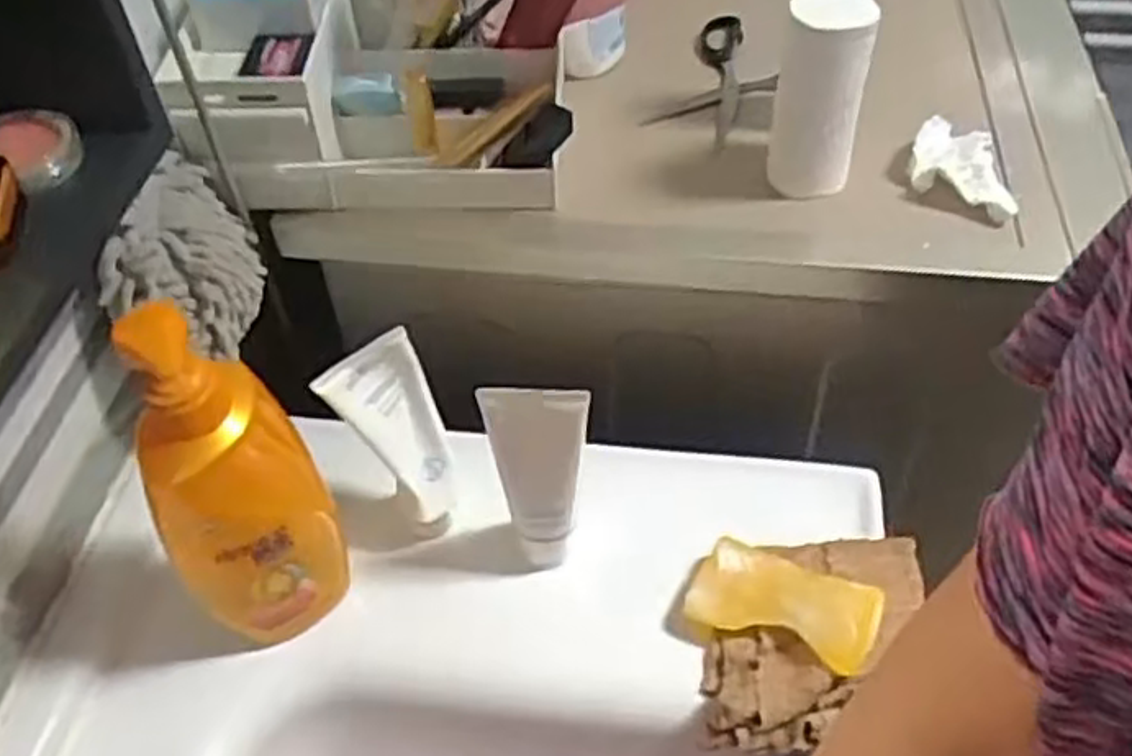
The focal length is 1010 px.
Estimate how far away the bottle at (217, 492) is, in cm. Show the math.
Edges: (133, 307), (305, 630)
Real size ≈ 19.0 cm
Size in the image = sqrt((305 - 133)^2 + (630 - 307)^2) = 366 px
Distance = focal length * real size / size in the image = 1010 * 19.0 / 366 = 52.4 cm
